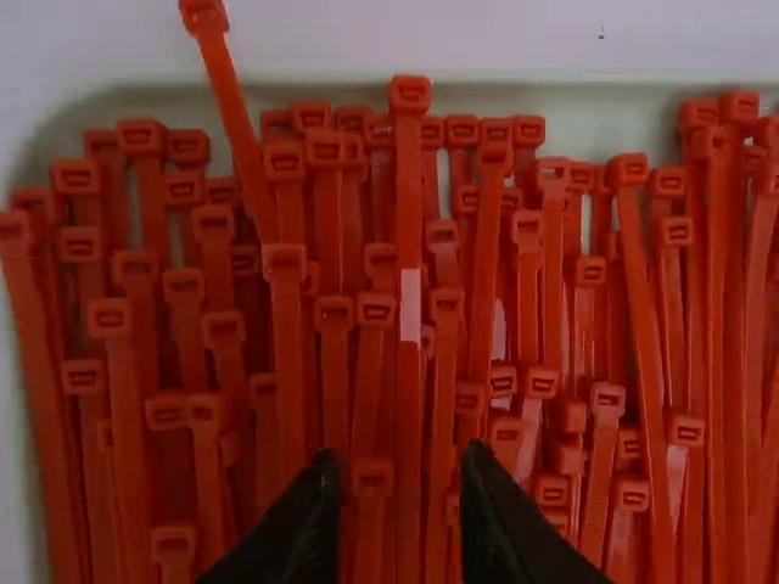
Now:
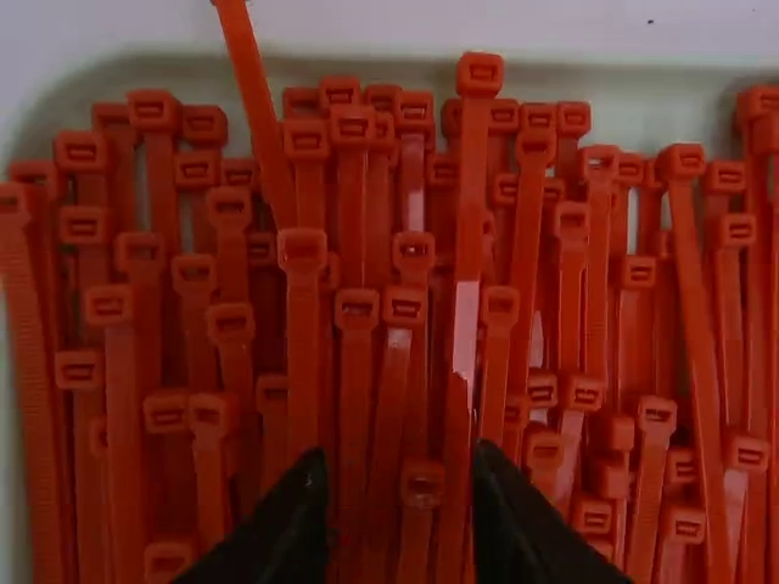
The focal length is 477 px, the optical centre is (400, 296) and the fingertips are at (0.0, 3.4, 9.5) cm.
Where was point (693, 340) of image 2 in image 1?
[639, 332]
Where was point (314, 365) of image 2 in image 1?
[298, 365]
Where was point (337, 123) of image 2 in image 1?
[312, 147]
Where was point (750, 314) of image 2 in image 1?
[690, 308]
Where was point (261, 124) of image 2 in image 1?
[242, 148]
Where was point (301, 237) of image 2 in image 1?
[283, 252]
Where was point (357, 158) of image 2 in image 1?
[331, 178]
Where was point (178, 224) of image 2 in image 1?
[168, 240]
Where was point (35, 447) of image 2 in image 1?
[47, 447]
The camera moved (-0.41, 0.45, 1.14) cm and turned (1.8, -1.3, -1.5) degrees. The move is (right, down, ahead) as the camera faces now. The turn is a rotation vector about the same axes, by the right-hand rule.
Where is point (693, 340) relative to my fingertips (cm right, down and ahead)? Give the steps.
Match in image 1: (639, 332)
Lens distortion: small
Corrected for the turn = (639, 332) rotated by (-1.8, 1.3, 1.5) degrees = (652, 354)
Disparity in x = 652 − 693 = -41 px
Pixels from centre = 652 − 400 = 252 px
Depth = (focal length × move right − pixels from centre × move ahead) ÷ disparity = (477 × (-0.41) − 252 × 1.14) ÷ (-41) = (-195.57 − 287.28) ÷ (-41) = -482.85 ÷ (-41) = 11.8 cm
Right of the camera = (x − centre x) × depth ÷ focal length = (693 − 400) × 11.8 ÷ 477 = 7.2 cm
Down from the camera = (y − centre y) × depth ÷ focal length = (340 − 296) × 11.8 ÷ 477 = 1.1 cm
From the fingertips = (right, down, depth) − fingertips = (7.2, 1.1, 11.8) − (0.0, 3.4, 9.5) = (7.2, -2.3, 2.3) cm
Between the fingers? no
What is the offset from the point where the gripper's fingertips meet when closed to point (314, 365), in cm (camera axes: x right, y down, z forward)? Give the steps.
Match in image 1: (298, 365)
Lens distortion: small
Corrected for the turn = (298, 365) rotated by (-1.8, 1.3, 1.5) degrees = (307, 377)
Disparity in y = 377 − 365 = 12 px
Pixels from centre = 377 − 296 = 81 px
Depth = (focal length × move down − pixels from centre × move ahead) ÷ disparity = (477 × 0.45 − 81 × 1.14) ÷ 12 = (214.65 − 92.34) ÷ 12 = 122.31 ÷ 12 = 10.2 cm
Right of the camera = (x − centre x) × depth ÷ focal length = (314 − 400) × 10.2 ÷ 477 = -1.8 cm
Down from the camera = (y − centre y) × depth ÷ focal length = (365 − 296) × 10.2 ÷ 477 = 1.5 cm
From the fingertips = (right, down, depth) − fingertips = (-1.8, 1.5, 10.2) − (0.0, 3.4, 9.5) = (-1.8, -1.9, 0.7) cm
Between the fingers? no
